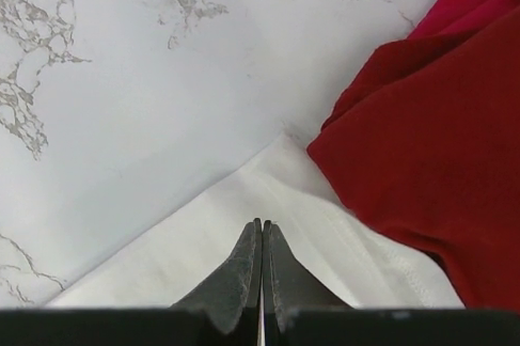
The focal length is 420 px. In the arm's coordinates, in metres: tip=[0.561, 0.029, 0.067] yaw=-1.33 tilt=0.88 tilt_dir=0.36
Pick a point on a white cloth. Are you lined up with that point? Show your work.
White cloth: pixel (368, 270)
Where the gripper would land, going straight down: (277, 220)
Error right in the image ≈ 0.043 m
Error up in the image ≈ -0.023 m
Image right, in the arm's axes = (cos(yaw), sin(yaw)) = (cos(-1.33), sin(-1.33)) = (0.238, -0.971)
Image up, in the arm's axes = (-sin(yaw), cos(yaw)) = (0.971, 0.238)
Move = error right × image right + error up × image up = 0.043 × (0.238, -0.971) + (-0.023) × (0.971, 0.238) = (-0.012, -0.047) m
Goal = tip + move = (0.561, 0.029) + (-0.012, -0.047) = (0.549, -0.018) m
Distance to move = √((-0.012)² + (-0.047)²) = 0.049 m
Lined up (within 0.02 m)? 0.049 ≥ 0.02, so no
